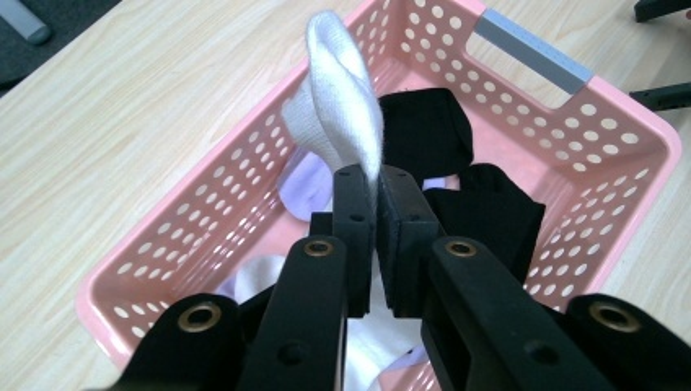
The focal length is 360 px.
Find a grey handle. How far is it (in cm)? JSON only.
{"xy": [528, 51], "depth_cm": 22.7}
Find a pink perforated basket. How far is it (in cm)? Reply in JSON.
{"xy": [196, 220], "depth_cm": 23.0}
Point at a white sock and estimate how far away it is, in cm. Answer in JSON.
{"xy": [343, 114], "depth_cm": 11.4}
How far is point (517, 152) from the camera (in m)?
0.292
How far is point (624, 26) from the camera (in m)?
0.333
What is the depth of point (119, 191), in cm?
28.4
